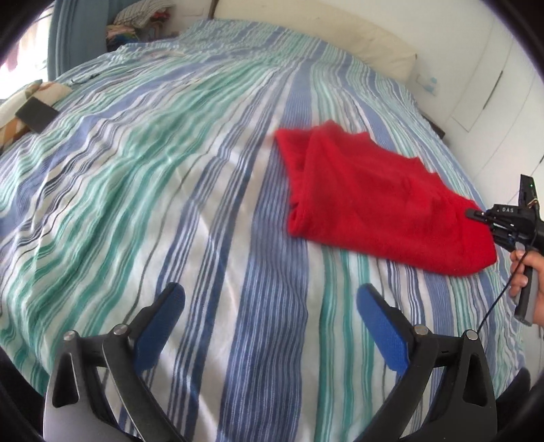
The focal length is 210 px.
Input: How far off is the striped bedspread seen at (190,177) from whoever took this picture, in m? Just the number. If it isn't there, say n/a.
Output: 0.186
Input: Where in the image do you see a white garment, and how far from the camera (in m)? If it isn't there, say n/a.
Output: n/a
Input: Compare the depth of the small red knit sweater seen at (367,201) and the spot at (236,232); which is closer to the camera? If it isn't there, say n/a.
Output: spot at (236,232)
